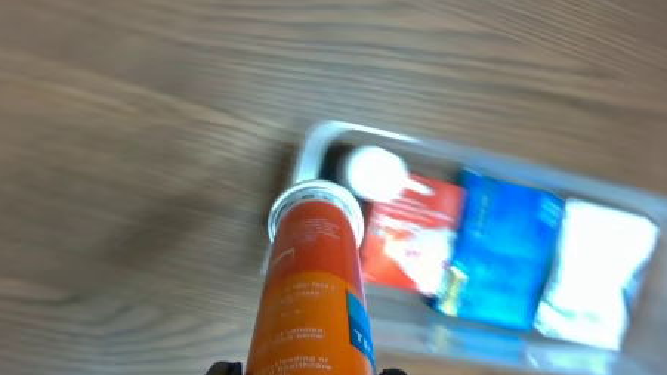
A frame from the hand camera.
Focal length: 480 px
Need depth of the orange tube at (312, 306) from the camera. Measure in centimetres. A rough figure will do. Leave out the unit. 10
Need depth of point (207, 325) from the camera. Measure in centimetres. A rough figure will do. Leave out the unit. 37
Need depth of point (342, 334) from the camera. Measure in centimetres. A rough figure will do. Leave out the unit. 9
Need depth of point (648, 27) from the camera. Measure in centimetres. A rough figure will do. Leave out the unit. 43
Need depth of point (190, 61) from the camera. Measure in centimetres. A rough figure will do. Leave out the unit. 35
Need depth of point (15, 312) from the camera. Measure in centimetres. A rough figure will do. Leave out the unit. 34
